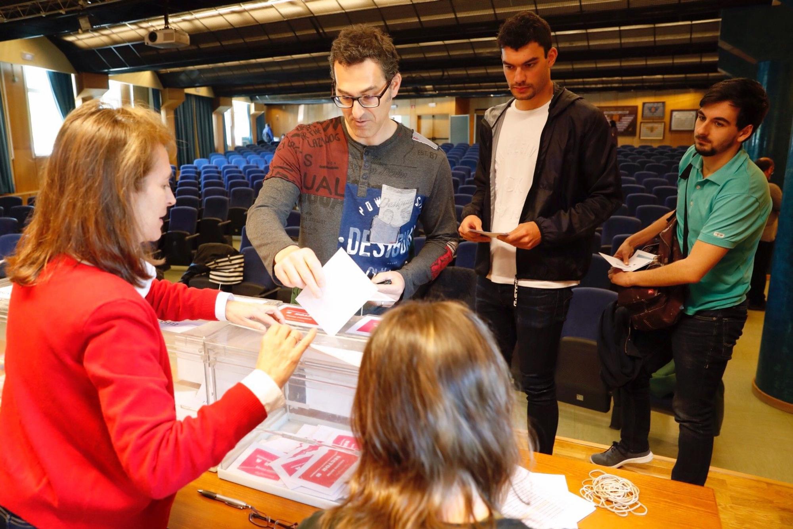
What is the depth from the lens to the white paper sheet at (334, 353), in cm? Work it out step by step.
Edge pixels: (310, 346), (361, 359)
True size across the line of sight ≈ 12.0 cm
Size in the image = √((361 − 310)² + (359 − 346)²) = 53 px
Focal length ≈ 540 px
Distance from the camera = focal length × true size ÷ size in the image = 540 × 12.0 ÷ 53 = 122.3 cm
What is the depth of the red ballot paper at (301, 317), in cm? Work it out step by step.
Edge pixels: (279, 307), (318, 326)
True size across the line of sight ≈ 11.4 cm
Size in the image = √((318 − 279)² + (326 − 307)²) = 43 px
Distance from the camera = focal length × true size ÷ size in the image = 540 × 11.4 ÷ 43 = 143.2 cm
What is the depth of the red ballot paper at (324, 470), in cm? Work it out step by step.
Edge pixels: (296, 478), (358, 456)
True size across the line of sight ≈ 16.1 cm
Size in the image = √((358 − 296)² + (478 − 456)²) = 66 px
Distance from the camera = focal length × true size ÷ size in the image = 540 × 16.1 ÷ 66 = 131.7 cm
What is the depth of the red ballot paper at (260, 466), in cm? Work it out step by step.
Edge pixels: (238, 465), (279, 478)
True size across the line of sight ≈ 10.9 cm
Size in the image = √((279 − 238)² + (478 − 465)²) = 43 px
Distance from the camera = focal length × true size ÷ size in the image = 540 × 10.9 ÷ 43 = 136.9 cm
